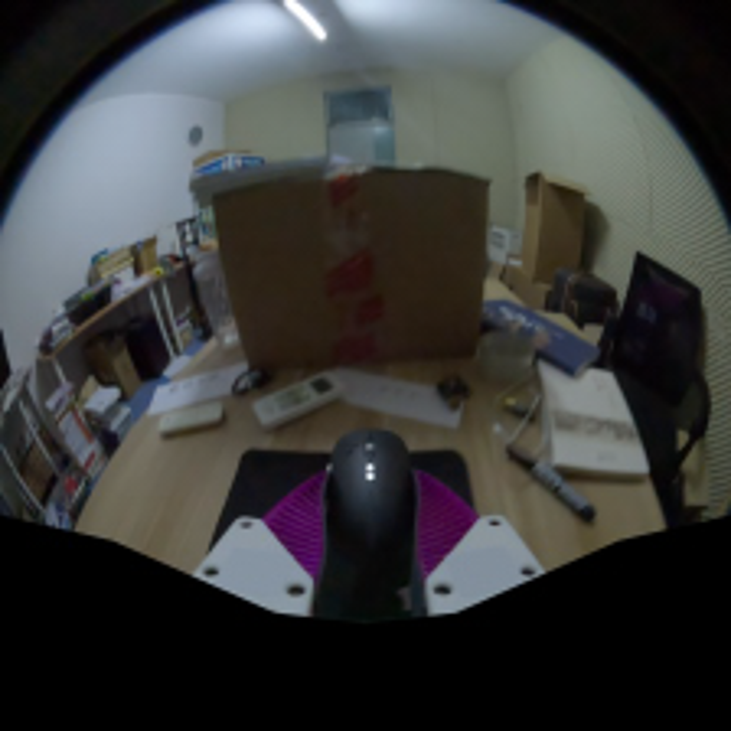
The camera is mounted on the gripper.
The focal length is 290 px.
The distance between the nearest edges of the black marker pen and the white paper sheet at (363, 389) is 7 cm.
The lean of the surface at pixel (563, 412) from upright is 89 degrees.
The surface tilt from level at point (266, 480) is 1 degree.
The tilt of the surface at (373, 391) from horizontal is 0 degrees.
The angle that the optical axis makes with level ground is 33 degrees.
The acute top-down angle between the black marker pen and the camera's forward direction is 26 degrees.
